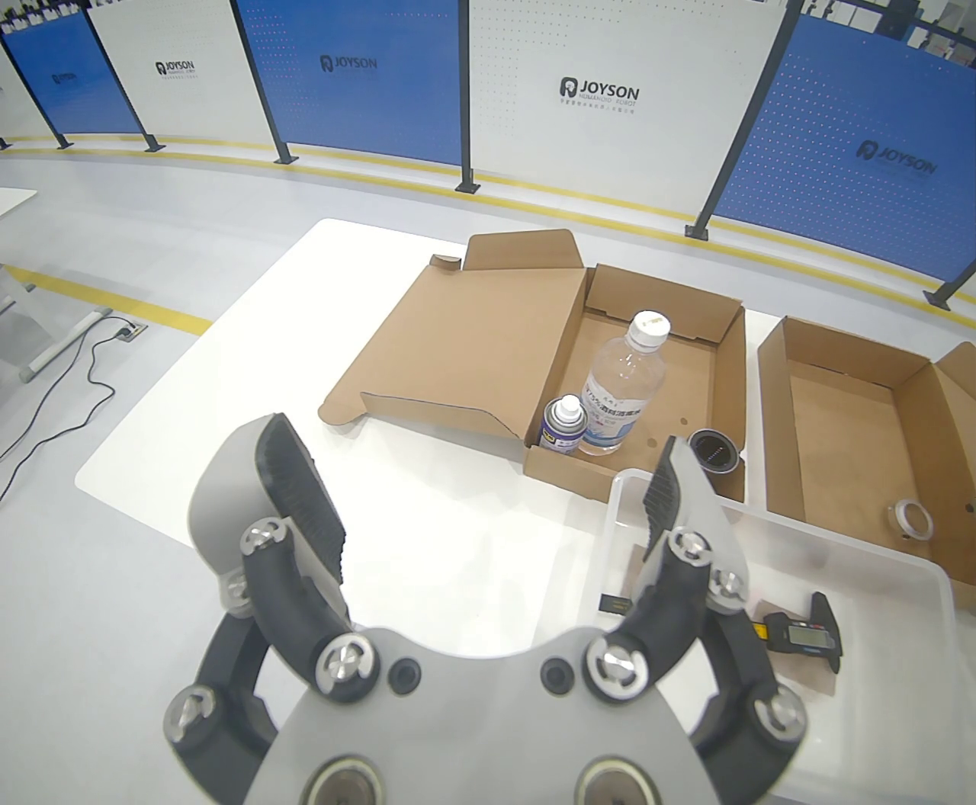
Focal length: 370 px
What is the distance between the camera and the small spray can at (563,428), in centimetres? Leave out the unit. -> 34.3
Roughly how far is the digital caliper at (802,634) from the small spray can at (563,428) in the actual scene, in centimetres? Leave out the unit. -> 29.3
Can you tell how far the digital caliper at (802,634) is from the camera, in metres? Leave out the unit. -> 0.314
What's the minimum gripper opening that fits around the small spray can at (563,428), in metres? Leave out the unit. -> 0.041
